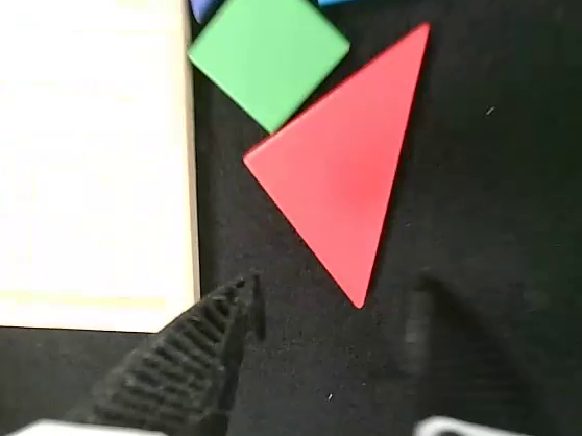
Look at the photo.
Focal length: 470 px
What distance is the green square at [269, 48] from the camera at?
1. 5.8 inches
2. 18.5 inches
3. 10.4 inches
1. 5.8 inches
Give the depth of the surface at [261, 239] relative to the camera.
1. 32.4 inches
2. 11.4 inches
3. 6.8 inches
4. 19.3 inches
3. 6.8 inches
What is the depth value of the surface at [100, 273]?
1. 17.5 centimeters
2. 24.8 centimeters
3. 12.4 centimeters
1. 17.5 centimeters
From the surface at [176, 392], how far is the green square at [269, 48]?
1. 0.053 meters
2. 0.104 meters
2. 0.104 meters
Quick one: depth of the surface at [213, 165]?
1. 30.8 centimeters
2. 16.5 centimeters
2. 16.5 centimeters
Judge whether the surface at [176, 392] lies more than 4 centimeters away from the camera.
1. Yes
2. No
1. Yes
